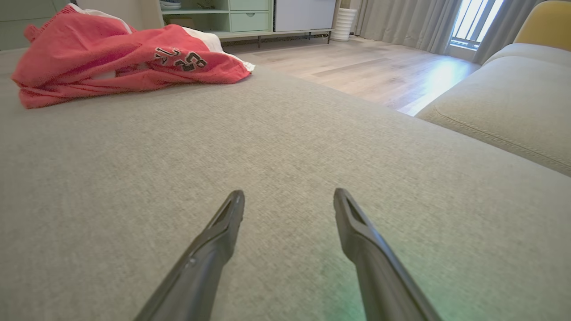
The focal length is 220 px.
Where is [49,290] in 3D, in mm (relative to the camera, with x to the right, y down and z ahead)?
(-109, 59, 90)

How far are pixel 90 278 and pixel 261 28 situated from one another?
7.860 ft

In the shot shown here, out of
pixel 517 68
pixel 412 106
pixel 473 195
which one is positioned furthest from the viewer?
pixel 412 106

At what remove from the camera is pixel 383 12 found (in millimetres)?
3256

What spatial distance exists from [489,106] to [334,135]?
388mm

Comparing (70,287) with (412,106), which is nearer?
(70,287)

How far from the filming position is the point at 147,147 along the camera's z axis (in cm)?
17.4

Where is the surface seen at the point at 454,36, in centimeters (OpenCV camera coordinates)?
(220.3, -162.0, 289.1)

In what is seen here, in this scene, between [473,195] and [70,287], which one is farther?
[473,195]

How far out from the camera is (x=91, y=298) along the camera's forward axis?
3.45 inches

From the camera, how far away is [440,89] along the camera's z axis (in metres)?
1.684

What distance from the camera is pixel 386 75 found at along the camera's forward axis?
1.864 meters

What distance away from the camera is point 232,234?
0.084 meters

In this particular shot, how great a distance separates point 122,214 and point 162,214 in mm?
24

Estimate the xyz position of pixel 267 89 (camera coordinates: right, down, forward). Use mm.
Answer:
(-24, -92, 294)

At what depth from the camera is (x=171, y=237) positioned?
0.360 feet

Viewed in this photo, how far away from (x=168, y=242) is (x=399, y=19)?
399.5cm

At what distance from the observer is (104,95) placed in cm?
25.8

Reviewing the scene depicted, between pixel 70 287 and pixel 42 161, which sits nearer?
pixel 70 287

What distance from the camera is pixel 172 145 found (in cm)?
17.6

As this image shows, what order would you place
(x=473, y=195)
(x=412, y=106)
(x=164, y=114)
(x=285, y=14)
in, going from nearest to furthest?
(x=473, y=195), (x=164, y=114), (x=412, y=106), (x=285, y=14)

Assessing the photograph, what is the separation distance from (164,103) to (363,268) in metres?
0.250

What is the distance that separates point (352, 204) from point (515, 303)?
0.282ft
